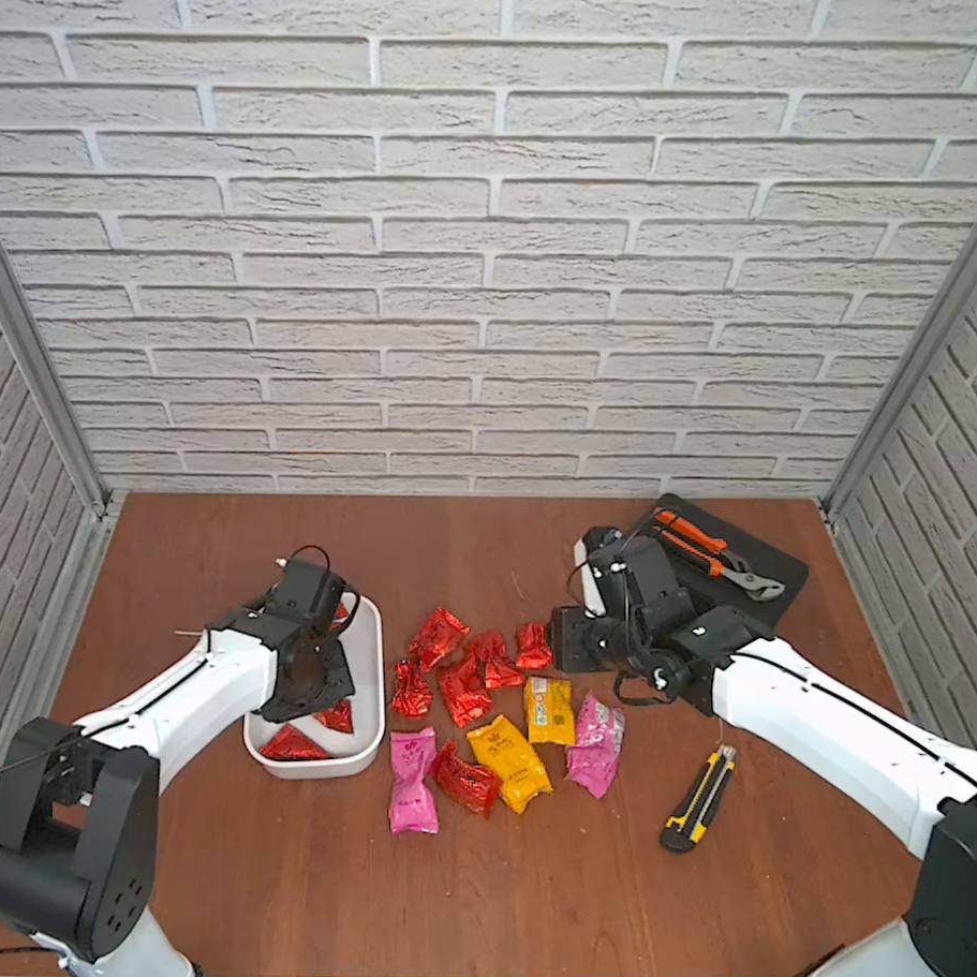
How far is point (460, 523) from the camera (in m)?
1.206
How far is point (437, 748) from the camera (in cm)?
92.3
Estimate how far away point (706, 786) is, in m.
0.922
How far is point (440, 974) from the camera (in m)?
0.804
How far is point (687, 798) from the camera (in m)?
0.916
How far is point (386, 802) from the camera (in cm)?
88.2
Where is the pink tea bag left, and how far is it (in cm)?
(413, 797), 87.4 cm
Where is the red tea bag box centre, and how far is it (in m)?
(462, 684), 0.987 m
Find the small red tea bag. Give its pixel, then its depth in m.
(477, 789), 0.892 m
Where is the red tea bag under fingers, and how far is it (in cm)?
(489, 650), 102.1 cm
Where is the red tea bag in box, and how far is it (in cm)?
(439, 635), 103.6 cm
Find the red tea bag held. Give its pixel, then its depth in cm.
(410, 697), 97.9 cm
